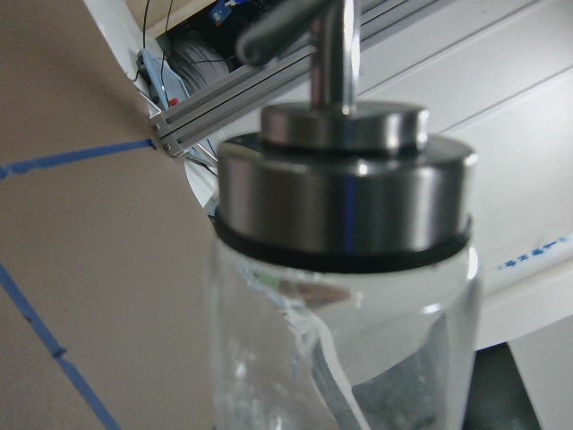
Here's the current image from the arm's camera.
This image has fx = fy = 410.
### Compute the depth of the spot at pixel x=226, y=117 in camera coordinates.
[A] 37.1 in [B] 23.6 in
B

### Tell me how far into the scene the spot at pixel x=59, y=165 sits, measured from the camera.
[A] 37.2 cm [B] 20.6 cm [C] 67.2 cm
A

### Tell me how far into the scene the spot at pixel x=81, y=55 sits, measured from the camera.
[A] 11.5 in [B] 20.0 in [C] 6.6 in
B

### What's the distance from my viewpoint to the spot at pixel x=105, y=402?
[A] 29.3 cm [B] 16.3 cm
A

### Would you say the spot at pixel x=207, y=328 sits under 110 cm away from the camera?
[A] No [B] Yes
B

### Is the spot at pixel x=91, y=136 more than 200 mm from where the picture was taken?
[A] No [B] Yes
B

